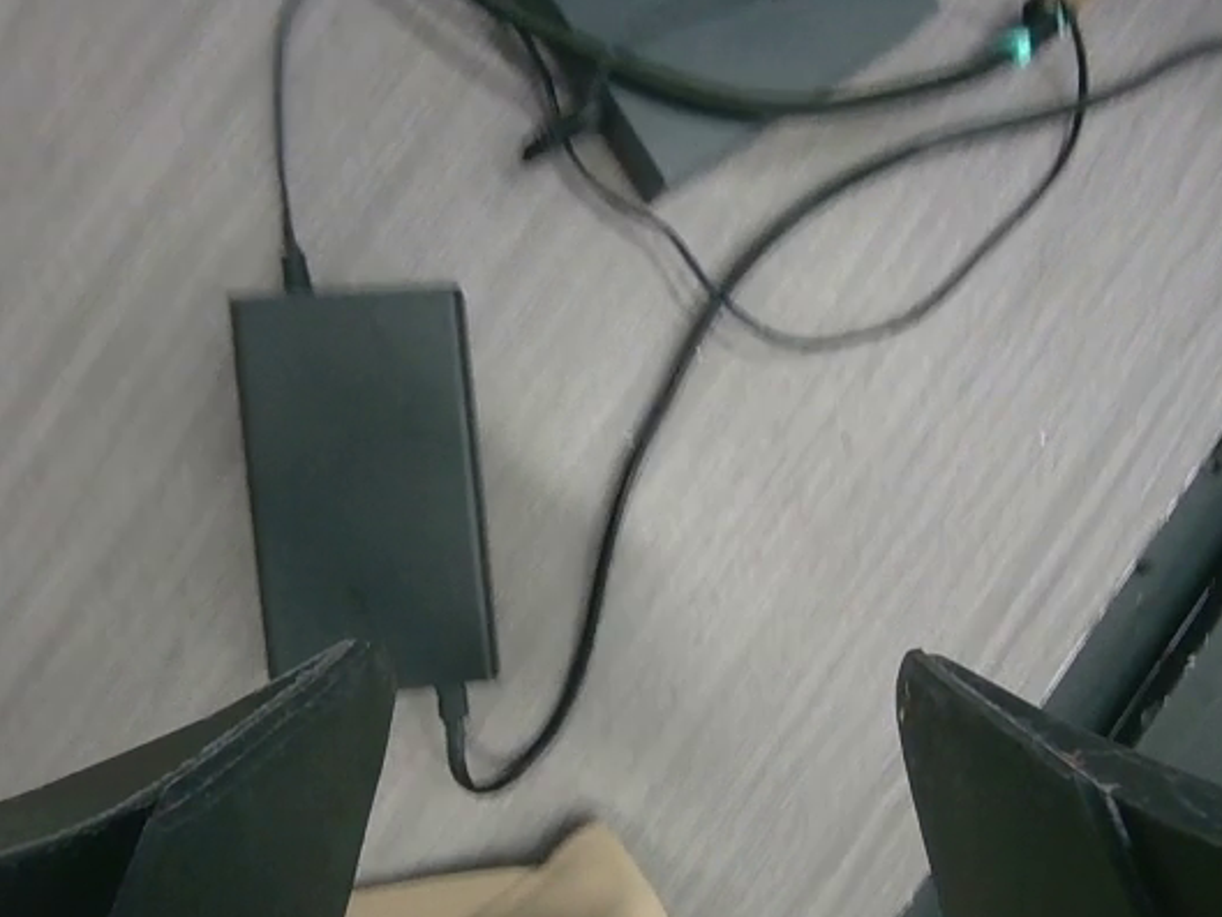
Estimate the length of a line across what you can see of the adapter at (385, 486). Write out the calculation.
True size ≈ 5.7 cm
Opposite edges: (251, 500), (478, 478)
Size in the image = √((478 − 251)² + (500 − 478)²) = 228 px
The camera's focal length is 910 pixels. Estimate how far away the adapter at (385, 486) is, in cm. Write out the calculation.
Distance = focal length × true size / size in the image = 910 × 5.7 / 228 = 22.8 cm
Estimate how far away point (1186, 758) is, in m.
0.334
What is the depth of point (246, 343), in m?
0.223
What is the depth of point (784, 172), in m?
0.283
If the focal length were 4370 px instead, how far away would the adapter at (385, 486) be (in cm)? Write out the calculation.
Distance = focal length × true size / size in the image = 4370 × 5.7 / 228 = 109.2 cm
